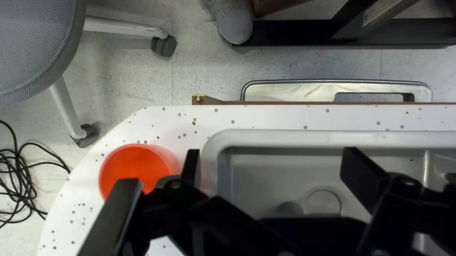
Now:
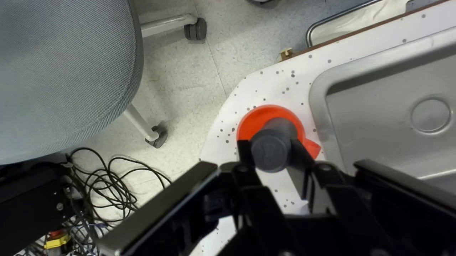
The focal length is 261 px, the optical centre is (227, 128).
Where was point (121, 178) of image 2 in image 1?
[28, 167]
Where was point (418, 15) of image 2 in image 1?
[323, 108]
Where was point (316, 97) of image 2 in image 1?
[209, 153]
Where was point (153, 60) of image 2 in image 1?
[111, 58]
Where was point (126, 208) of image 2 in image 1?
[21, 202]
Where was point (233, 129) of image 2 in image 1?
hidden
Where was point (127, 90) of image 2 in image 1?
[41, 76]
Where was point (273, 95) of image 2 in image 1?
[168, 137]
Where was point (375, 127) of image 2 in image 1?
[271, 201]
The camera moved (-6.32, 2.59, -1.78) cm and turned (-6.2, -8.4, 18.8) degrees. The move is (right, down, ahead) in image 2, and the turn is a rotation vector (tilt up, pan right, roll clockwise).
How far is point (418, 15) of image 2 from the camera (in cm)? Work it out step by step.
Same point in image 1: (323, 108)
Lens distortion: small
With the camera's turn undone = (323, 108) rotated by (6.2, 8.4, -18.8) degrees = (353, 38)
Shift in x = 353 − 418 = -65 px
Pixels from centre = 353 − 227 = 126 px
Depth = (focal length × move right − pixels from centre × move ahead) ÷ shift = (261 × (-6.32) − 126 × (-1.78)) ÷ (-65) = (-1649.52 − (-224.28)) ÷ (-65) = -1425.24 ÷ (-65) = 21.9 cm
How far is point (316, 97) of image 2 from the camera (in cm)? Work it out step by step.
Same point in image 1: (209, 153)
Lens distortion: small
With the camera's turn undone = (209, 153) rotated by (6.2, 8.4, -18.8) degrees = (251, 123)
Shift in x = 251 − 316 = -65 px
Pixels from centre = 251 − 227 = 24 px
Depth = (focal length × move right − pixels from centre × move ahead) ÷ shift = (261 × (-6.32) − 24 × (-1.78)) ÷ (-65) = (-1649.52 − (-42.72)) ÷ (-65) = -1606.8 ÷ (-65) = 24.7 cm
